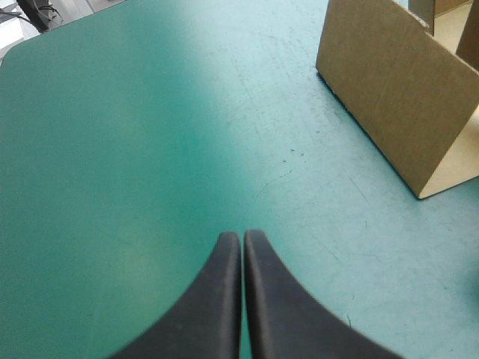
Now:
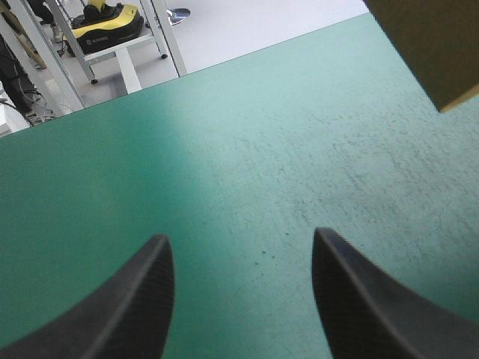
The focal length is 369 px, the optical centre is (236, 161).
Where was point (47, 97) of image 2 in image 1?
[63, 13]
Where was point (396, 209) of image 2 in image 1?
hidden
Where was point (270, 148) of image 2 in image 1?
[300, 44]
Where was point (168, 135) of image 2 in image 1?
[188, 35]
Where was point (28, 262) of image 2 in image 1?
[56, 162]
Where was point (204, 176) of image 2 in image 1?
[228, 76]
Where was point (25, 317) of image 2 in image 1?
[57, 211]
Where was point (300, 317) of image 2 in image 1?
[330, 210]
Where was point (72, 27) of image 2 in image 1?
out of view
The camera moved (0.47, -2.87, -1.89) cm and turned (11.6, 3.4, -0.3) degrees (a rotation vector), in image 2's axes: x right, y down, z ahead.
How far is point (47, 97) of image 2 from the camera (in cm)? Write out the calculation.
Match in image 1: (63, 13)
Lens distortion: small
Without the rotation = (63, 13) rotated by (-11.6, -3.4, 0.3) degrees = (47, 90)
Disparity in y = 90 - 97 = -7 px, too small to triangulate
Estimated depth ≈ 189.2 cm
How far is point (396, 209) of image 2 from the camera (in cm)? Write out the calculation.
Match in image 1: hidden, so can't triangulate
Estimated depth ≈ 35.2 cm
